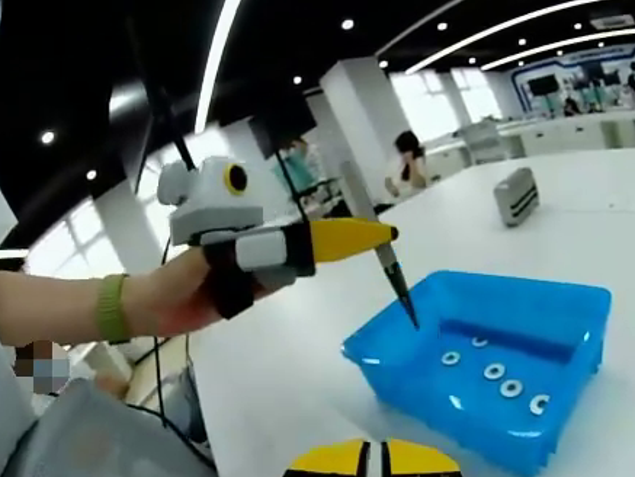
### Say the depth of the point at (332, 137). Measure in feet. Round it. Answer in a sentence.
Relative to the camera, the point at (332, 137) sits at a depth of 15 ft.

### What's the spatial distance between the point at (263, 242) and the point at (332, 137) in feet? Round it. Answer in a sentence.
As the crow flies, the point at (263, 242) to the point at (332, 137) is 16 ft.

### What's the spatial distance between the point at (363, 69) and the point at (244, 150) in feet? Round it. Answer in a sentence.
A straight line from the point at (363, 69) to the point at (244, 150) would be 7 ft long.

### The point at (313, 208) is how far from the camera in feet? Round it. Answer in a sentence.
The z-distance from the camera to the point at (313, 208) is 8 ft.

